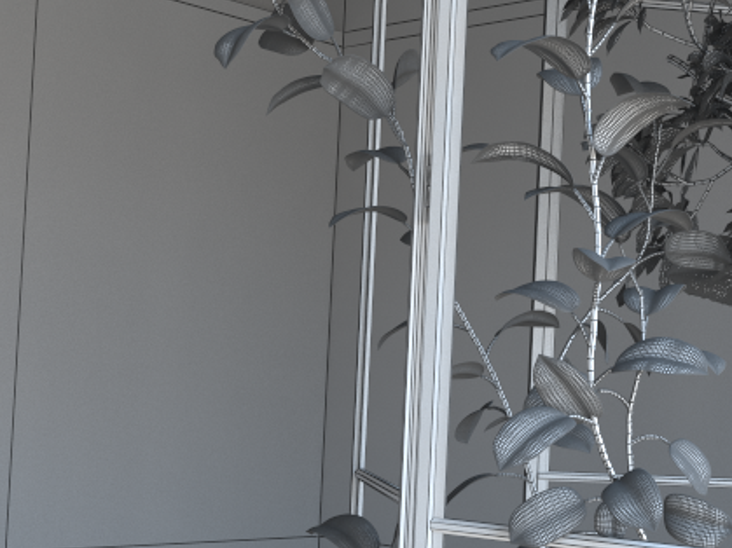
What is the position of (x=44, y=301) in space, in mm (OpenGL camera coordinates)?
(-1892, -162, -9212)

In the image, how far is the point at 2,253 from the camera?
29.6 ft

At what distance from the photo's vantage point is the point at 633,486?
81.4 inches

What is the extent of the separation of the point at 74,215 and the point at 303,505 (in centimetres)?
269

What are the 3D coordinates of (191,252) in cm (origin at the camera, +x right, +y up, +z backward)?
(-112, 14, -1001)

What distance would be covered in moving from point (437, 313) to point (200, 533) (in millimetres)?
7898

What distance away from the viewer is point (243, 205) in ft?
33.9

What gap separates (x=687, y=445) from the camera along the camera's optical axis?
2.20 m

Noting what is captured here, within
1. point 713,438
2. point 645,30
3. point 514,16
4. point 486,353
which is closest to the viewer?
point 486,353

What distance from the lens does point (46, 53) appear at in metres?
9.26

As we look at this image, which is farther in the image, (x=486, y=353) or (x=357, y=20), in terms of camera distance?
(x=357, y=20)

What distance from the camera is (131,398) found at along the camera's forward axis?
9650mm

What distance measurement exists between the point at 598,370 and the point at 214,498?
2.68 meters

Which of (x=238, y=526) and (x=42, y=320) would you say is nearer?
(x=42, y=320)

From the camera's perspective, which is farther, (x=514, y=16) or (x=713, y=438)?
(x=514, y=16)

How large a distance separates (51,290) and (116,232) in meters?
0.59

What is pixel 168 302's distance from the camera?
32.4 ft

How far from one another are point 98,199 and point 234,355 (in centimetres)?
145

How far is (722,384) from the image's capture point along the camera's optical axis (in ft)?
28.4

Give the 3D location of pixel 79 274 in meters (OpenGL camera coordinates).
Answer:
(-1.72, -0.01, -9.39)

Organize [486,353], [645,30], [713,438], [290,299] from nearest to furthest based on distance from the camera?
[486,353]
[713,438]
[645,30]
[290,299]

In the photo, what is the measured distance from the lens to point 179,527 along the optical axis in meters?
9.89

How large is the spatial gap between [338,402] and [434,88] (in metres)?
8.39
